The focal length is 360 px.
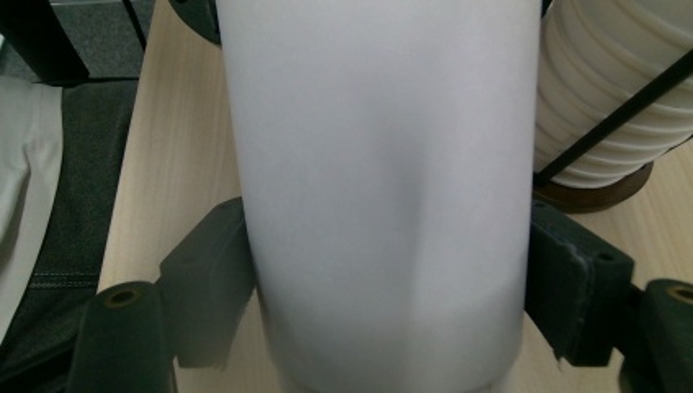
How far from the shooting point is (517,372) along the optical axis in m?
0.18

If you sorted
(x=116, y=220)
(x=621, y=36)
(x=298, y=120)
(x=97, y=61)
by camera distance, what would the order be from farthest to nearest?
1. (x=97, y=61)
2. (x=116, y=220)
3. (x=621, y=36)
4. (x=298, y=120)

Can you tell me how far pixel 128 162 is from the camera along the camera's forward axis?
8.32 inches

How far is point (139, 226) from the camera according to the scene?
7.75 inches

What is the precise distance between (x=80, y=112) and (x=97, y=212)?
9.0cm

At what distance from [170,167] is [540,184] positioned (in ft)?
0.70

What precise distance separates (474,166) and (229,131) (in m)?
0.19

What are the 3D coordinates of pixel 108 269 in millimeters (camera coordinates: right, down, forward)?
(-125, 39, 186)

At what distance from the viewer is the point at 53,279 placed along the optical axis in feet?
0.83

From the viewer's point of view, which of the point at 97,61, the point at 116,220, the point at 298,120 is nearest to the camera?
the point at 298,120

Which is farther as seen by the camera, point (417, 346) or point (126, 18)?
point (126, 18)

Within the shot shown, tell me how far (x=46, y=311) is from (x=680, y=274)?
404 millimetres

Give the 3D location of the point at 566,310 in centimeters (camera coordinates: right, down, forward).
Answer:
(4.5, 2.3, 7.2)

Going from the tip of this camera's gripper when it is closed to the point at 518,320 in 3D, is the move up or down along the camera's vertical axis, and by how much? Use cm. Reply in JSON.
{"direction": "down", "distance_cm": 2.1}

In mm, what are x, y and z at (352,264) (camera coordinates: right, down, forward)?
(1, 13, 66)

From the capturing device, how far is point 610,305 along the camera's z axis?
0.07 meters

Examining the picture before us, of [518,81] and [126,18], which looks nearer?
[518,81]

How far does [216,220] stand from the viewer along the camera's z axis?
3.25 inches

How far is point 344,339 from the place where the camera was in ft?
0.23

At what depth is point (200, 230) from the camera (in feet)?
0.26

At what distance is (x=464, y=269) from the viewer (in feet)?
0.22

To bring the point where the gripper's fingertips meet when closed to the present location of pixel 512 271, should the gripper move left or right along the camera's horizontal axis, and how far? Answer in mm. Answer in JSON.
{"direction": "right", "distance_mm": 26}

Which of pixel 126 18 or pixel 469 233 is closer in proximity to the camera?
pixel 469 233

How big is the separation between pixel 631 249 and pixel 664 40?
0.423ft

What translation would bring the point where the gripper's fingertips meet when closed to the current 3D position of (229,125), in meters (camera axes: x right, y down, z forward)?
(-0.083, -0.051, 0.114)

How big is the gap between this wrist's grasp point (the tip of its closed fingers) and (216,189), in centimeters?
12.9
